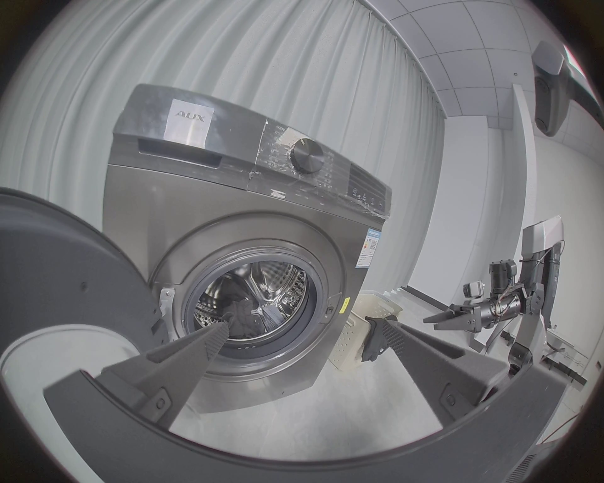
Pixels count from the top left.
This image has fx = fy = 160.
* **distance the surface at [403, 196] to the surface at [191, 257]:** 174.2cm
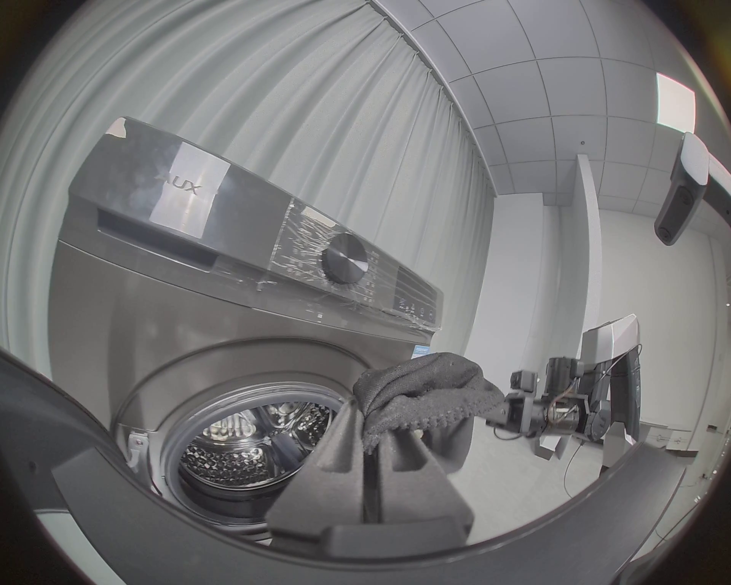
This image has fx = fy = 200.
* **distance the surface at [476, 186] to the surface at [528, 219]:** 100.8cm
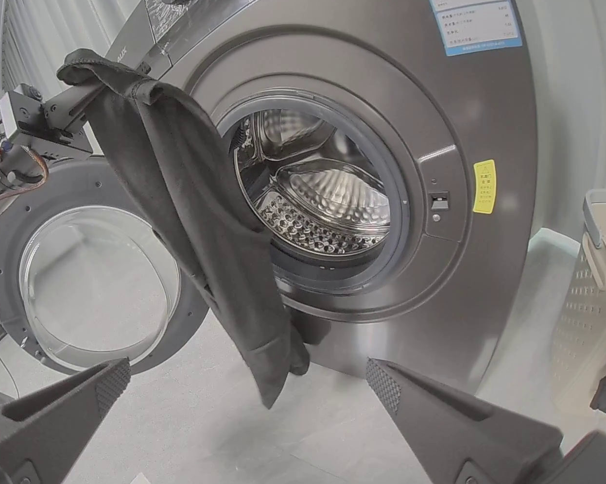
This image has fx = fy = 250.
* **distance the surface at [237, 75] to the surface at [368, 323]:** 42.3cm
